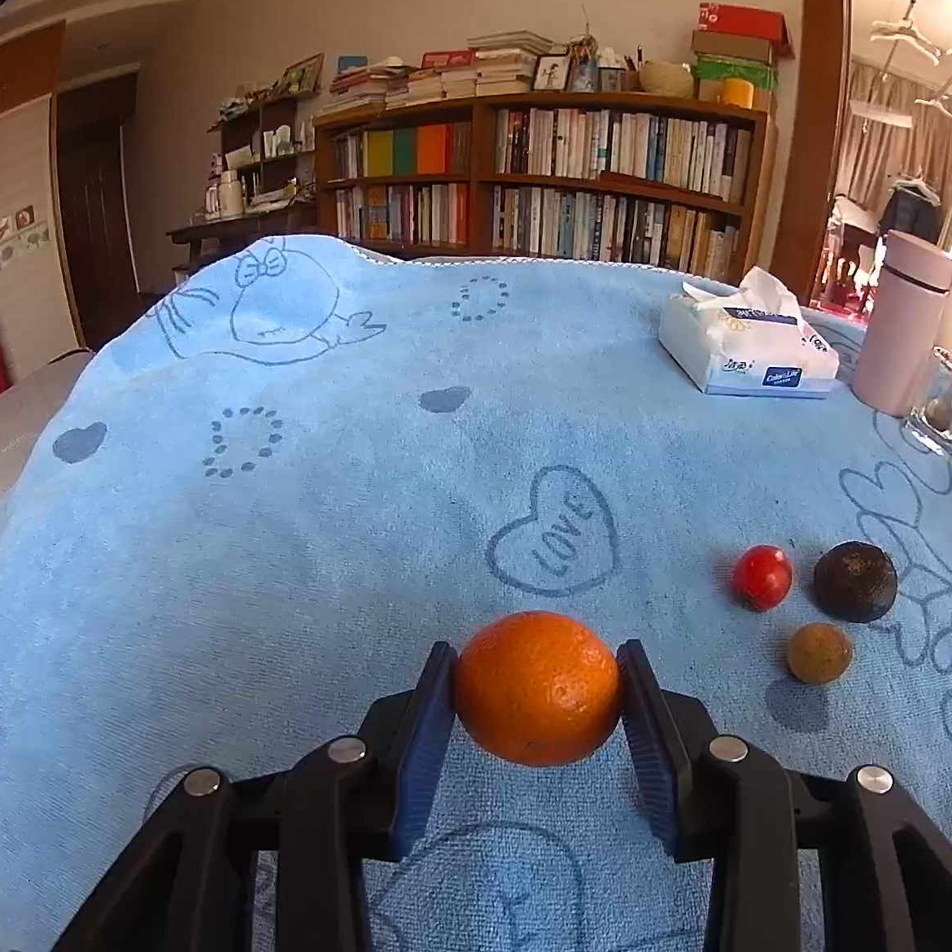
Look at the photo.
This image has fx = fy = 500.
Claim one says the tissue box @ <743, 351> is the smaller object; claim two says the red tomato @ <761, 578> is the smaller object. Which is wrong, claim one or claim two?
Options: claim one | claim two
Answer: claim one
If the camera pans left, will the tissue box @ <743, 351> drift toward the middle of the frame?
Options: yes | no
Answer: no
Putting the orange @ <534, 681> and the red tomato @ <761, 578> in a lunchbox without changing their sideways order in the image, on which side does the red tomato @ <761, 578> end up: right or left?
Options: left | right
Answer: right
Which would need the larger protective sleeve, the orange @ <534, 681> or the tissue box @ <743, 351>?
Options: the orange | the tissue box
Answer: the tissue box
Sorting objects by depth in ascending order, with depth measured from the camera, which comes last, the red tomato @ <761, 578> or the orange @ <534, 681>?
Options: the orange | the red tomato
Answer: the red tomato
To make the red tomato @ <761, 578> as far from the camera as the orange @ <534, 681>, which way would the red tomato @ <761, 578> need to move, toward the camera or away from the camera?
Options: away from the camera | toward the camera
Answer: toward the camera
